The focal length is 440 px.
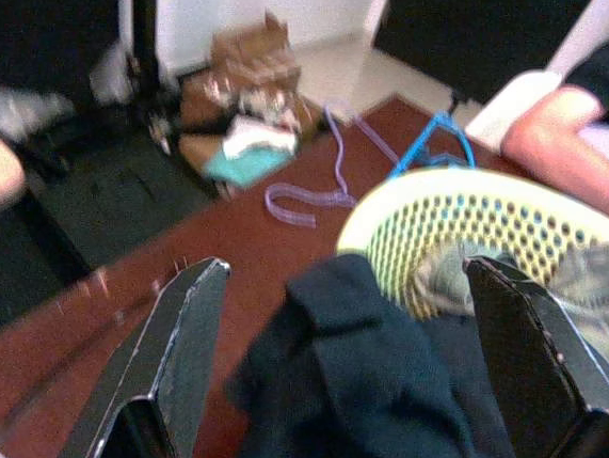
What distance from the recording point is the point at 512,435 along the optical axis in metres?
0.085

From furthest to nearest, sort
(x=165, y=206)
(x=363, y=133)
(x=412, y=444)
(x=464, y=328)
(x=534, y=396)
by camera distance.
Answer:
1. (x=165, y=206)
2. (x=363, y=133)
3. (x=464, y=328)
4. (x=412, y=444)
5. (x=534, y=396)

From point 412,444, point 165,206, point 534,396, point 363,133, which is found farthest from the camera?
point 165,206

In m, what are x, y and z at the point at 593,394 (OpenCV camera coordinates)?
(0.044, 0.025, 0.065)

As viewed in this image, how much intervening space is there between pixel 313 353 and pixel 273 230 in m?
0.235

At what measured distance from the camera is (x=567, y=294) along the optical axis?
36.0cm

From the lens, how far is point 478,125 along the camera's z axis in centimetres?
78.7

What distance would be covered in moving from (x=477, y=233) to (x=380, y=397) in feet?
0.834

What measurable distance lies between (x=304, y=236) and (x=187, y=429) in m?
0.325

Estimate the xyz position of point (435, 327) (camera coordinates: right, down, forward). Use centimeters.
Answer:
(9.9, 7.4, 32.7)

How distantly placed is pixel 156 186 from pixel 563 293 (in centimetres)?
79.2

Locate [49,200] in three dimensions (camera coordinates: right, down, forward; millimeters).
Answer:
(-507, -57, 873)

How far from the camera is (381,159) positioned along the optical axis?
1.687 feet

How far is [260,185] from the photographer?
45.0cm

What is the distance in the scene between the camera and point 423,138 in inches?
23.16

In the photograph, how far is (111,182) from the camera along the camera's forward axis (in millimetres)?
925

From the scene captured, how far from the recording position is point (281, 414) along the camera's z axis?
17.3 centimetres

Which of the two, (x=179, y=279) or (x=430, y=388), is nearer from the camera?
(x=179, y=279)

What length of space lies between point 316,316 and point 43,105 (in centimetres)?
105.1

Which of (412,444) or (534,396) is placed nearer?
(534,396)

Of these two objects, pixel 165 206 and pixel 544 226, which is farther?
pixel 165 206

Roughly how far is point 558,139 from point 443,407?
0.536 meters

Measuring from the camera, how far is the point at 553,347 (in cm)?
7.2
